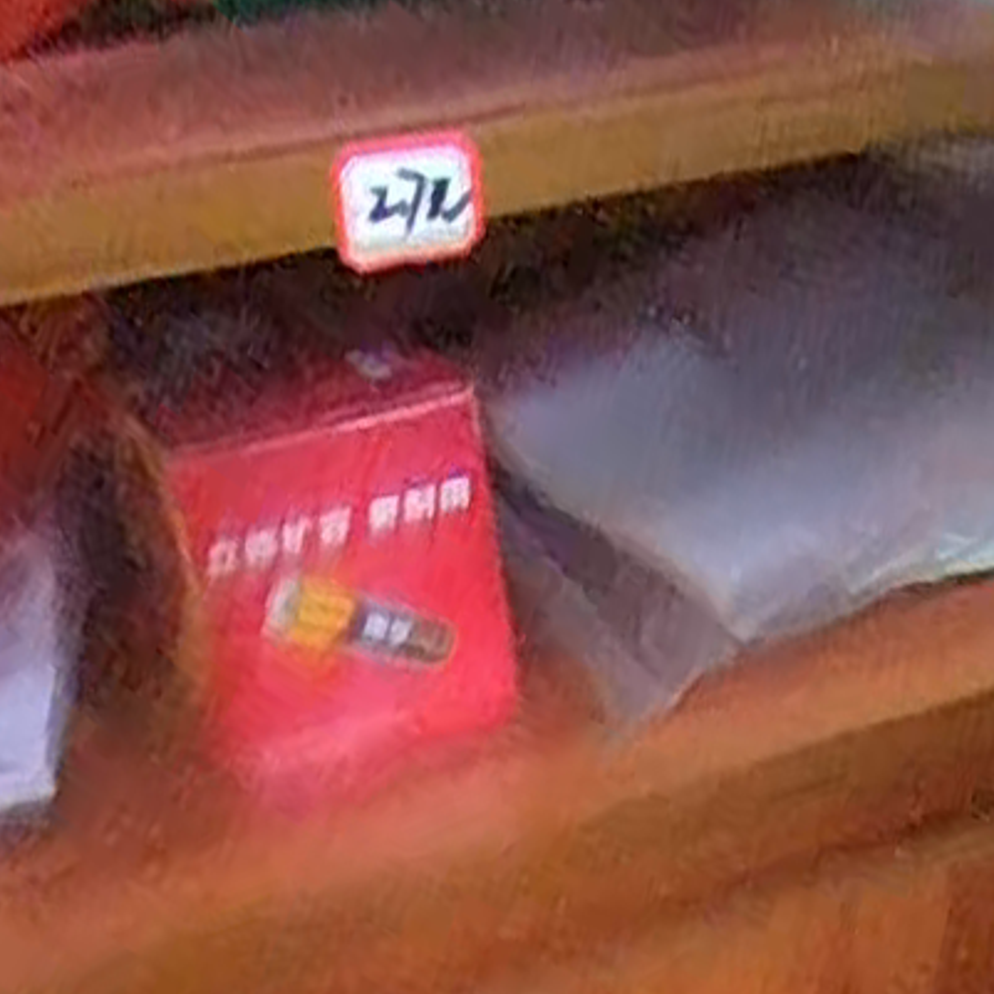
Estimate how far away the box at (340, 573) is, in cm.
40.3
